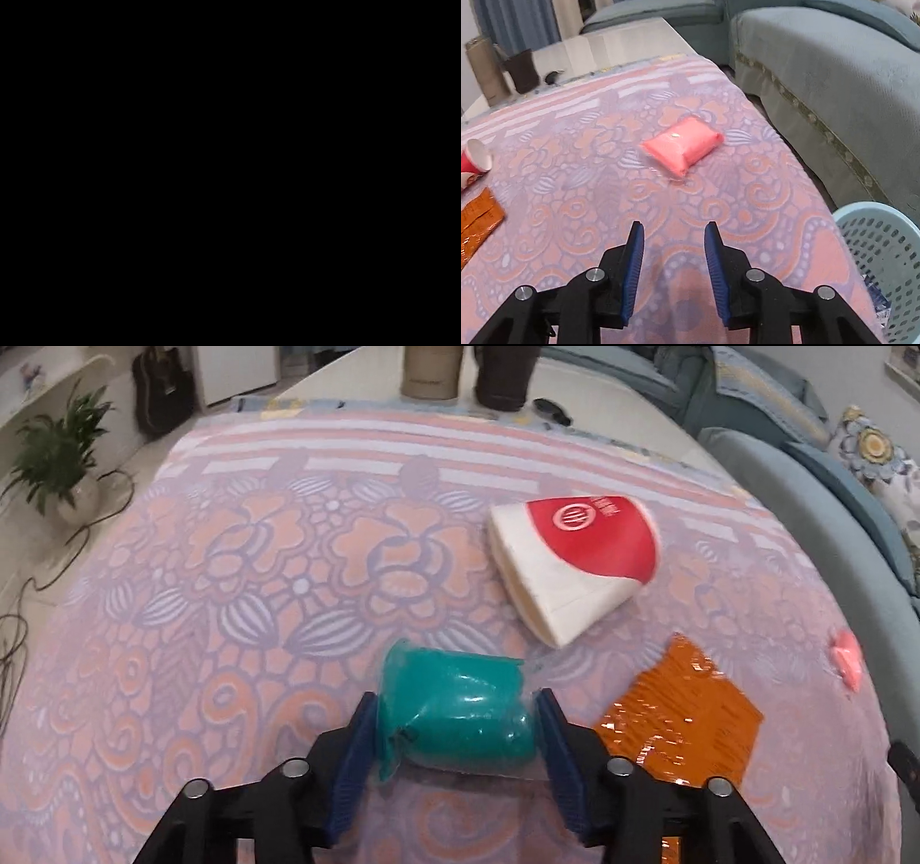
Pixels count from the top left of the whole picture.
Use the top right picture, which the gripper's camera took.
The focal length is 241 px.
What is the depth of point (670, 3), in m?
1.01
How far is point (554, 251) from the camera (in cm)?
16.0
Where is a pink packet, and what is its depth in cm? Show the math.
Position in the image: (682, 147)
Edges: (669, 128), (698, 161)
Span in pixels = sqrt((698 - 669)^2 + (161 - 128)^2) = 44 px
Real span: about 3.9 cm
Depth = focal length * real span / span in pixels = 241 * 3.9 / 44 = 21.4 cm
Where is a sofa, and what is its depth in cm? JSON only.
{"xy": [852, 75], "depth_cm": 36.9}
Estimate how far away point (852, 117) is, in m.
0.41
